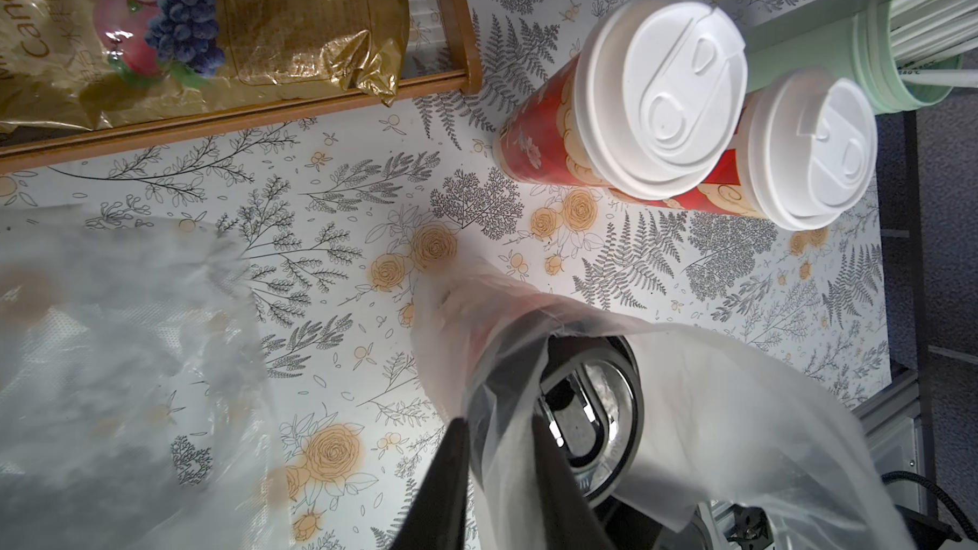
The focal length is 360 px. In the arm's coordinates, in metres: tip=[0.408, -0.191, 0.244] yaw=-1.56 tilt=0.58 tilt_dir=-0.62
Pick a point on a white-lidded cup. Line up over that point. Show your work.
White-lidded cup: pixel (629, 122)
Where the gripper would land: (398, 290)
Gap right in the picture ≈ 0.075 m
Gap up in the picture ≈ 0.091 m
Picture right, in the arm's axes = (cos(yaw), sin(yaw)) = (cos(-1.56), sin(-1.56)) = (0.011, -1.000)
Picture up, in the arm's axes = (-sin(yaw), cos(yaw)) = (1.000, 0.011)
Move = gap right × picture right + gap up × picture up = 0.075 × (0.011, -1.000) + 0.091 × (1.000, 0.011) = (0.092, -0.074) m
Target = tip + move = (0.408, -0.191) + (0.092, -0.074) = (0.500, -0.265) m
Length of the move = √(0.092² + (-0.074)²) = 0.118 m
Lined up before the move (within 0.02 m)? 0.118 ≥ 0.02, so no
